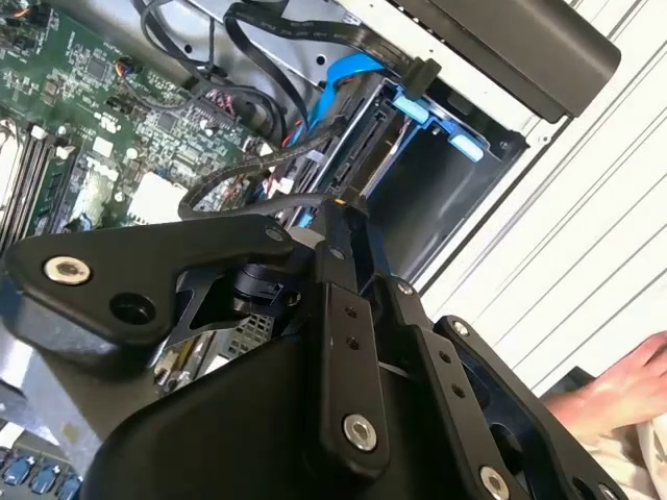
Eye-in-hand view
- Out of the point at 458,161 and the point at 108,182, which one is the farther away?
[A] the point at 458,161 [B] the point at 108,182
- B
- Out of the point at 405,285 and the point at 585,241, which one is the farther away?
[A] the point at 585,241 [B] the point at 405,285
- A
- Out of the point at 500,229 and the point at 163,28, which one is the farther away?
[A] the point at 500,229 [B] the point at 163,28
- A
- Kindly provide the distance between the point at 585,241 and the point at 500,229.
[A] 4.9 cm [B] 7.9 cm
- B
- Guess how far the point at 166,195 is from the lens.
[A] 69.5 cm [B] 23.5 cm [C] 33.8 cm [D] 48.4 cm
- C
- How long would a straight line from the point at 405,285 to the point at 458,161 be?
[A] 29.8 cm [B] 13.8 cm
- B
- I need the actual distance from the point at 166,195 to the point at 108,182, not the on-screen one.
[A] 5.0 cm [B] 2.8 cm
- A
